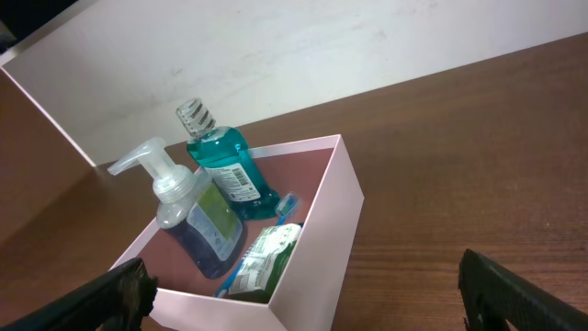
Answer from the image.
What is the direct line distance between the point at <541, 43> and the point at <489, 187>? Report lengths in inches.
about 14.0 in

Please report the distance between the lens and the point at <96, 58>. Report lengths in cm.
about 73.6 cm

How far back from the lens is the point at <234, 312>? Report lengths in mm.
about 202 mm

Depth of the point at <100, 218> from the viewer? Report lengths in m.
about 0.629 m

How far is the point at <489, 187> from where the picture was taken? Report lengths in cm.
about 30.0 cm

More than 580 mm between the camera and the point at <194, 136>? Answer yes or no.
no

